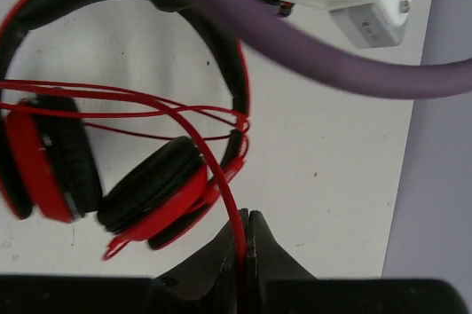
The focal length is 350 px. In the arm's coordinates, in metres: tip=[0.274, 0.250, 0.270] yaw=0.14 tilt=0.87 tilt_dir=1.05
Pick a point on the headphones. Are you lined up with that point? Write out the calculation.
Headphones: at (38, 154)
Where the gripper would land if lowered straight down: (165, 173)
Error right in the picture ~ -0.067 m
Error up in the picture ~ 0.016 m
Picture right, in the arm's axes = (cos(yaw), sin(yaw)) = (cos(0.14), sin(0.14)) = (0.990, 0.140)
Picture up, in the arm's axes = (-sin(yaw), cos(yaw)) = (-0.140, 0.990)
Move = error right * picture right + error up * picture up = -0.067 * (0.990, 0.140) + 0.016 * (-0.140, 0.990) = (-0.069, 0.006) m
Target = tip + move = (0.274, 0.250) + (-0.069, 0.006) = (0.205, 0.256) m
Length of the move = sqrt((-0.069)**2 + 0.006**2) = 0.069 m
Lined up (within 0.02 m)? 0.069 >= 0.02, so no
